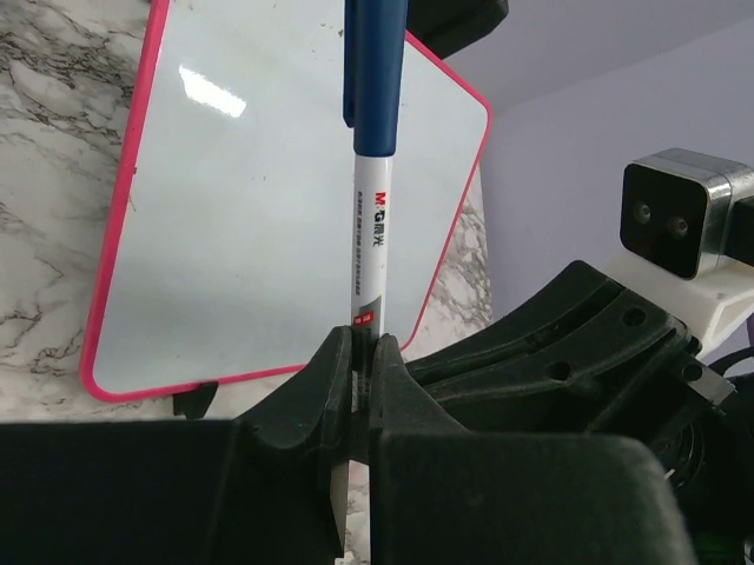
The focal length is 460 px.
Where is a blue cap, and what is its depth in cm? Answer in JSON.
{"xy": [375, 22], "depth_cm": 10.3}
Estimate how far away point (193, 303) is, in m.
0.285
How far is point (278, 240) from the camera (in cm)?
32.0
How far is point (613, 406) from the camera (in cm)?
16.0
